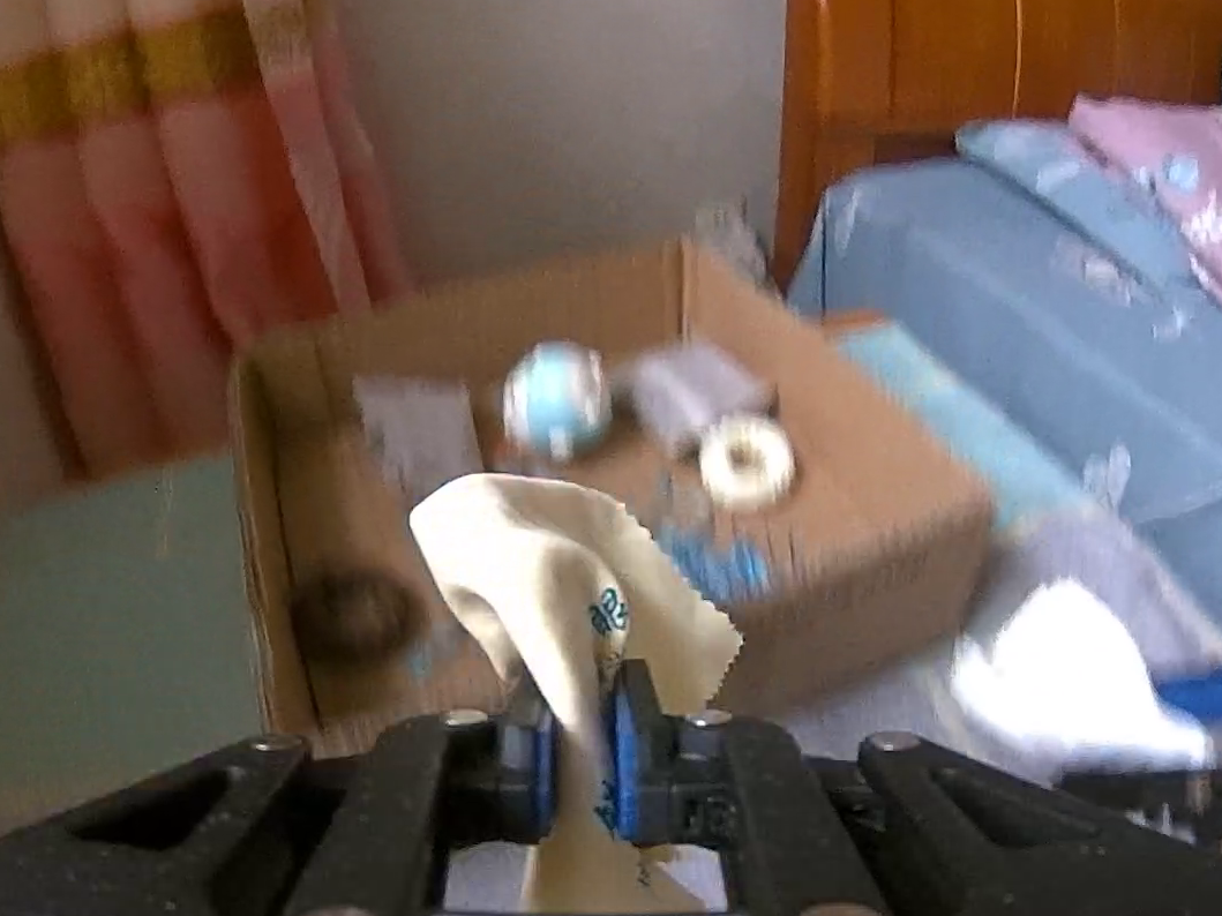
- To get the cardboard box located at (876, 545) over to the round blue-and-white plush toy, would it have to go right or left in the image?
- Left.
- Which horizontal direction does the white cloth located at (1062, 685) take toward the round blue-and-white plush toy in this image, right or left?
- Left.
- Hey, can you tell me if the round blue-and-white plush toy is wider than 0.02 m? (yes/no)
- Yes.
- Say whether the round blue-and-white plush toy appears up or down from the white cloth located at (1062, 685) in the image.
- Up.
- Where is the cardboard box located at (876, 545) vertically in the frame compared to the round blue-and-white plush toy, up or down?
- Down.
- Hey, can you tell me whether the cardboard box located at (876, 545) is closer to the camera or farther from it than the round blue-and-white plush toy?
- Closer.
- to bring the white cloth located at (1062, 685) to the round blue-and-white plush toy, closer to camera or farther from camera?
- Farther.
